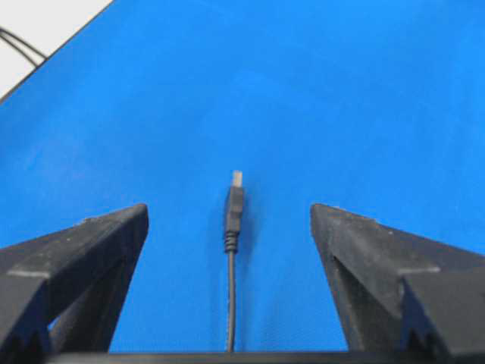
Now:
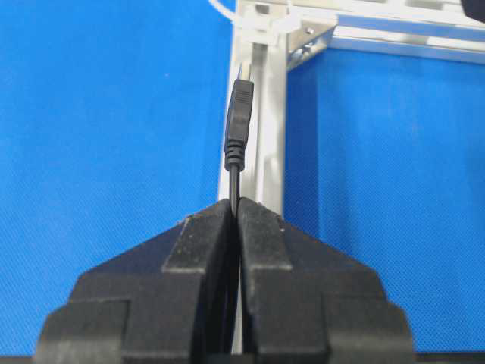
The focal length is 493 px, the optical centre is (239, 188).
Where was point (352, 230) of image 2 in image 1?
out of view
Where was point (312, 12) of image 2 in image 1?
out of view
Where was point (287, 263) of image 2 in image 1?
on the gripper
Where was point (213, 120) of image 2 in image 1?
out of view
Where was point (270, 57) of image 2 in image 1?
out of view
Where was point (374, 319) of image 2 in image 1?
on the gripper
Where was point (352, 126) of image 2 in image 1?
out of view
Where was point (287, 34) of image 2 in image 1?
out of view
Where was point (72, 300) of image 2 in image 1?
on the gripper
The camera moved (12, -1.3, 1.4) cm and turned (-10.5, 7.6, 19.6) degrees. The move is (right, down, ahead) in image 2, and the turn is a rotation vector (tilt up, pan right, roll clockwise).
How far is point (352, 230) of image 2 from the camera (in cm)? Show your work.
Match in image 1: out of view, so can't triangulate
Depth ≈ 24.7 cm
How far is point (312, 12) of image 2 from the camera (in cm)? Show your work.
Match in image 1: out of view, so can't triangulate
Depth ≈ 27.6 cm
